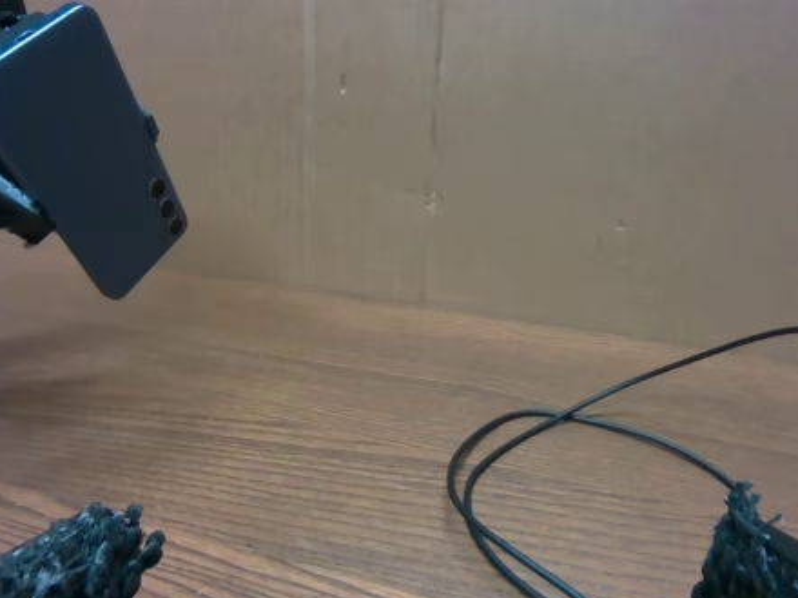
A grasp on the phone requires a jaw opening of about 3 in.
